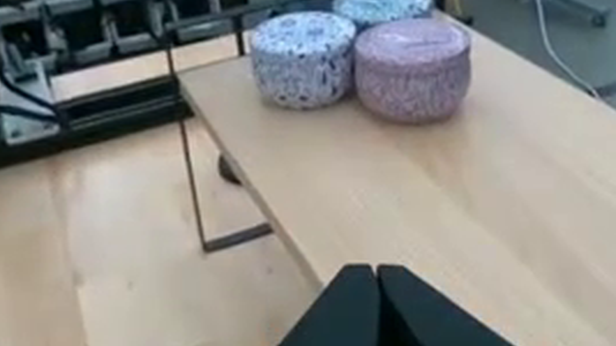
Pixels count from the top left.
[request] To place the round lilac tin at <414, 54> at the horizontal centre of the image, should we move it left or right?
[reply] Left.
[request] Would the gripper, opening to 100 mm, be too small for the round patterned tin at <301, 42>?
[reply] No.
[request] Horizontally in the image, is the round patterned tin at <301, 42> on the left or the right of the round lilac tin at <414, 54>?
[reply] Left.
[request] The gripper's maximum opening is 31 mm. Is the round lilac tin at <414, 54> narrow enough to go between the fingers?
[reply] No.
